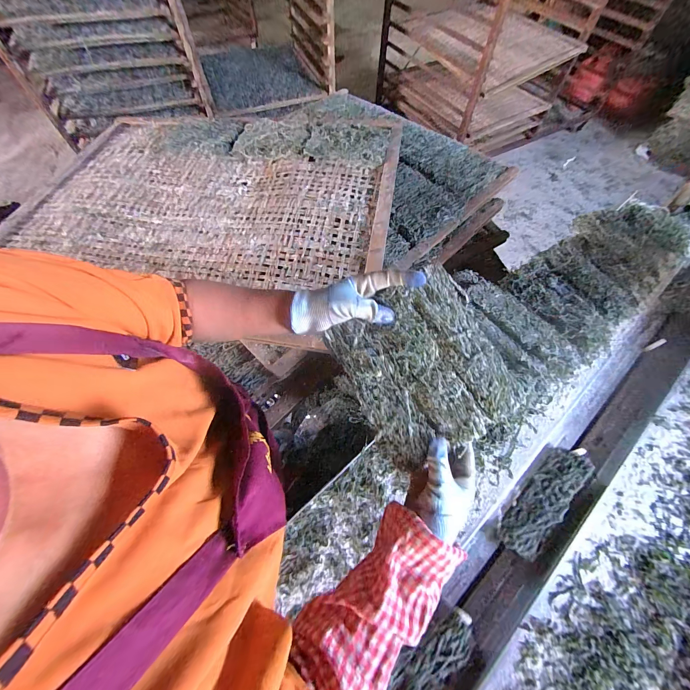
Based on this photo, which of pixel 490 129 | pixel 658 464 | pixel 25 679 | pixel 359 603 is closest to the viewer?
pixel 25 679

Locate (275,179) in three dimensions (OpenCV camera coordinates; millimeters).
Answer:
(-189, -450, 803)

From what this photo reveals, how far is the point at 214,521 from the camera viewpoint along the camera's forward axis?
23.5 cm

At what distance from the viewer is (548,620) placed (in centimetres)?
43.8

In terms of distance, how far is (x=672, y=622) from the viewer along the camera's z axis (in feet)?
1.456

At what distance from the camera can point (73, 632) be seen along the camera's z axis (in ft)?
0.456

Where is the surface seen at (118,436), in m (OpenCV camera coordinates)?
(-0.165, 0.066, 0.215)

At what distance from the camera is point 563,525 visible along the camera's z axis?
0.503 m

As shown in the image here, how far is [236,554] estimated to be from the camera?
0.751 ft

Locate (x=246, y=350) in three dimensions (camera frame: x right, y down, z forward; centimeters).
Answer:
(-22.0, 1.2, 66.1)

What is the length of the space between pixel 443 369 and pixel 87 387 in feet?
1.145

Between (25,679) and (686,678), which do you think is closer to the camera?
(25,679)

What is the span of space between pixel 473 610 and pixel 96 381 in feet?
1.999

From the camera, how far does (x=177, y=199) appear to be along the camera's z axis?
0.796m

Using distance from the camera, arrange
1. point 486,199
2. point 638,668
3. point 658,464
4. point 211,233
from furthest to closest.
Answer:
point 486,199 > point 211,233 > point 658,464 > point 638,668

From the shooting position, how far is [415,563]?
314 millimetres

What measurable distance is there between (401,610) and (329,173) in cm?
88.7

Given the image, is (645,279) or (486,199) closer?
(645,279)

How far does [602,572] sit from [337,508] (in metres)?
0.432

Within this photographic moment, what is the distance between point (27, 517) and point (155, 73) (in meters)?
2.641

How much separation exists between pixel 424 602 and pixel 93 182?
1.231m

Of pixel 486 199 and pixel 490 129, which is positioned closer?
pixel 486 199

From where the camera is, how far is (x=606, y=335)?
2.188 feet
